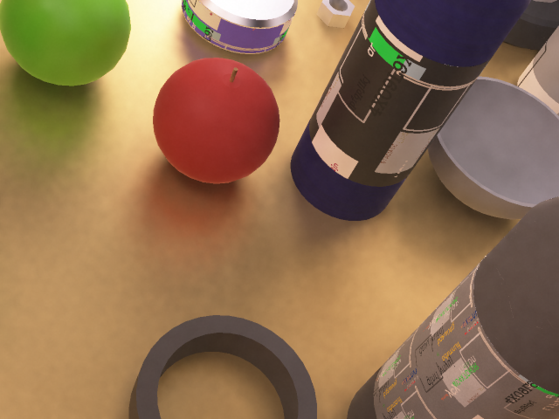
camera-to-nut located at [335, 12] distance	0.655m
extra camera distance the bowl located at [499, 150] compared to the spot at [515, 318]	0.309m
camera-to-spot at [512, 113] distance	0.626m
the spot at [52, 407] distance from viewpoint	0.417m
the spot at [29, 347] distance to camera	0.432m
